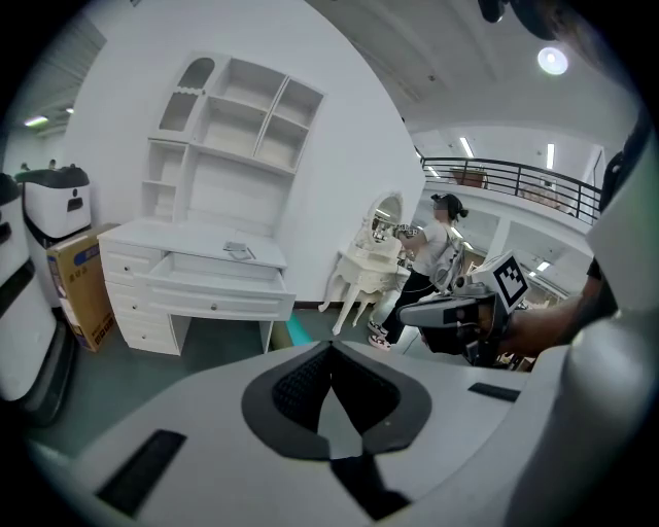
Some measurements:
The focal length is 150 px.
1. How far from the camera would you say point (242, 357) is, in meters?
0.93 m
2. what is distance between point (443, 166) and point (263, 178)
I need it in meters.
4.60 m
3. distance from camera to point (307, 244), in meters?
1.46 m
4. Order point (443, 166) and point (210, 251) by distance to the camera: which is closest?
point (210, 251)
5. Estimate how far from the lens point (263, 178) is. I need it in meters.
1.05 m
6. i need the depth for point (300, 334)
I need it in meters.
1.32 m
